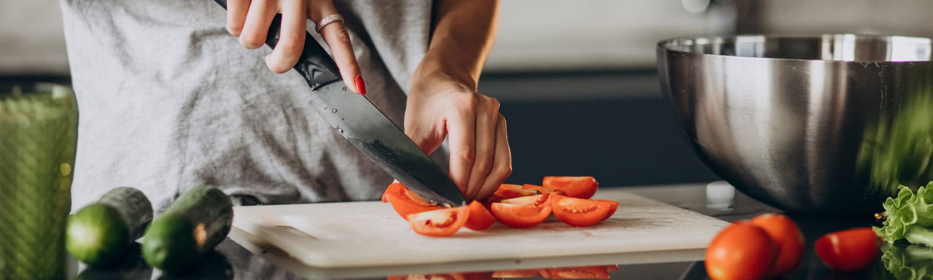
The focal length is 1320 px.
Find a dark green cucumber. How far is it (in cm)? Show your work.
Pixel: (188, 230)
Edges: (148, 263), (226, 195)
Apparent span = √((226 − 148)² + (263 − 195)²) = 103 px
Actual span ≈ 7.8 cm
Depth = focal length × actual span ÷ apparent span = 1320 × 7.8 ÷ 103 = 100.0 cm
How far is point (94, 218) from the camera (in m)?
0.994
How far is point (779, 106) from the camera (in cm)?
114.6
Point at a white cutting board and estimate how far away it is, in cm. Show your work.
Pixel: (498, 242)
Edges: (237, 227), (726, 223)
Apparent span = √((726 − 237)² + (227 − 223)²) = 489 px
Actual span ≈ 42.1 cm
Depth = focal length × actual span ÷ apparent span = 1320 × 42.1 ÷ 489 = 113.6 cm
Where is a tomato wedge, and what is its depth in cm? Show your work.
Pixel: (581, 210)
Edges: (551, 209), (614, 211)
Apparent span = √((614 − 551)² + (211 − 209)²) = 63 px
Actual span ≈ 5.5 cm
Depth = focal length × actual span ÷ apparent span = 1320 × 5.5 ÷ 63 = 115.2 cm
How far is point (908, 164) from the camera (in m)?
1.145
